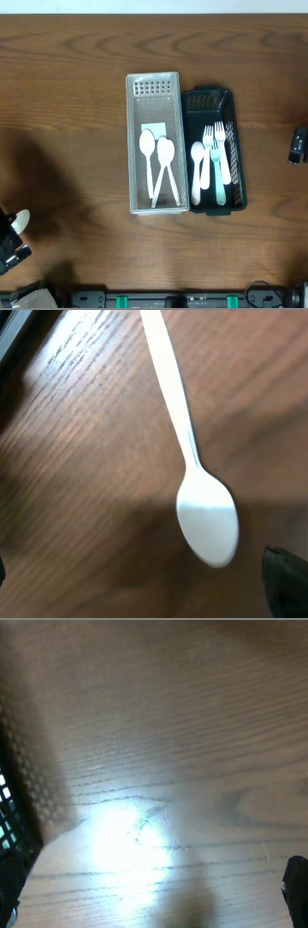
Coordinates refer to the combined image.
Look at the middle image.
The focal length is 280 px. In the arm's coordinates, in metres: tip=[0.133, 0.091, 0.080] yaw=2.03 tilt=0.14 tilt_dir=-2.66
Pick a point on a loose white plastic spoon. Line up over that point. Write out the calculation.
Loose white plastic spoon: pixel (207, 520)
Where the gripper would land: (127, 469)
Offset right in the picture ≈ 0.056 m
Offset up in the picture ≈ -0.036 m
Picture right, in the arm's axes = (cos(yaw), sin(yaw)) = (cos(2.03), sin(2.03)) = (-0.443, 0.896)
Picture up, in the arm's axes = (-sin(yaw), cos(yaw)) = (-0.896, -0.443)
Move = offset right * picture right + offset up * picture up = 0.056 * (-0.443, 0.896) + (-0.036) * (-0.896, -0.443) = (0.007, 0.066) m
Target = tip + move = (0.133, 0.091) + (0.007, 0.066) = (0.140, 0.157) m
Distance to move = sqrt(0.007^2 + 0.066^2) = 0.066 m
Lined up before moving (within 0.02 m)? 0.066 >= 0.02, so no
